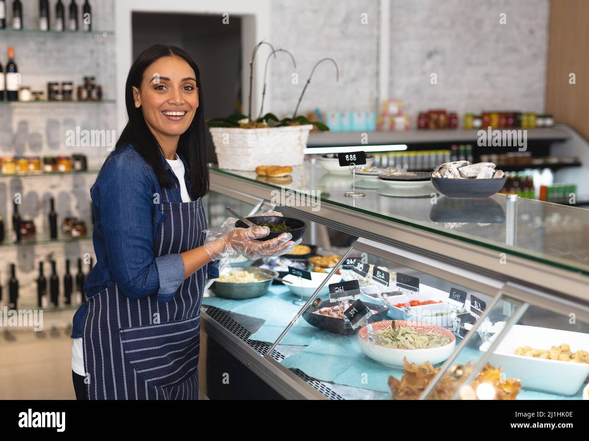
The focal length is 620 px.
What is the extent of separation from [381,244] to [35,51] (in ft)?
13.9

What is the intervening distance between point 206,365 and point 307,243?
2138mm

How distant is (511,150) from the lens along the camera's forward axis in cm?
680

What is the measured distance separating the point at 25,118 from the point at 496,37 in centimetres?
506

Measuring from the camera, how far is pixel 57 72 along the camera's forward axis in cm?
518

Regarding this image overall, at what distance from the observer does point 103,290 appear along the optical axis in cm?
199

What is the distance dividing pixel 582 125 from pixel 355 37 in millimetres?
2734

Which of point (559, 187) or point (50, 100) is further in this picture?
point (559, 187)

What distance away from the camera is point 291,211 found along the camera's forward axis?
2.51 meters

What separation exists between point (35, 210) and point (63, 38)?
1.46m

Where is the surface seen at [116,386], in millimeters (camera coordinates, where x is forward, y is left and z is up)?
(2017, 583, -543)

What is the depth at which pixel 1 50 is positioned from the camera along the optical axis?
4.97 metres

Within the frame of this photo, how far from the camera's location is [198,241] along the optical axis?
210 centimetres

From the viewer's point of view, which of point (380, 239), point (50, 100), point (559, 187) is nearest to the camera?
point (380, 239)

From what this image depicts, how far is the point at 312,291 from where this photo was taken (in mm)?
2812

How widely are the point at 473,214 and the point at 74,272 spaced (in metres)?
4.22

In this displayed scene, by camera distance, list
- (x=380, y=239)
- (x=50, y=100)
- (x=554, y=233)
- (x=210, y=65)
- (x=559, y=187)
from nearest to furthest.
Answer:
(x=554, y=233), (x=380, y=239), (x=50, y=100), (x=559, y=187), (x=210, y=65)

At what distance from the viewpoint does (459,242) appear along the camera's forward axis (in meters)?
1.60

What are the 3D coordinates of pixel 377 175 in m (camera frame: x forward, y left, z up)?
(2.79, -0.37, 0.21)

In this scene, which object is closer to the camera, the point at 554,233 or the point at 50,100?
the point at 554,233

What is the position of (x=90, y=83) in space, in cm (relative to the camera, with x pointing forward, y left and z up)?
(518, 171, 115)

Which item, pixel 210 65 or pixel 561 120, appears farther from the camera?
pixel 210 65
